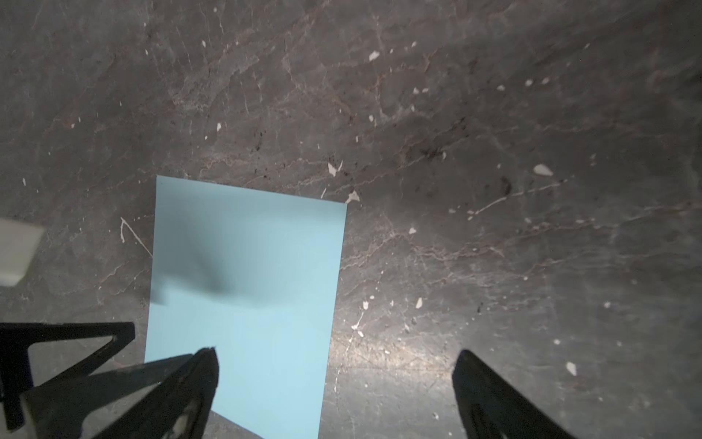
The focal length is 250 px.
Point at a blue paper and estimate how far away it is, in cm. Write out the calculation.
Position in the image: (247, 249)
Opposite edges: (223, 416), (252, 189)
Apparent span = √((252 - 223)² + (416 - 189)²) = 229 px
True span ≈ 19.5 cm
Distance from the camera = focal length × true span / apparent span = 250 × 19.5 / 229 = 21.3 cm
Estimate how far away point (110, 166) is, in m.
0.264
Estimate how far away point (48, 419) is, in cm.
9.9
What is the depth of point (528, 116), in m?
0.139
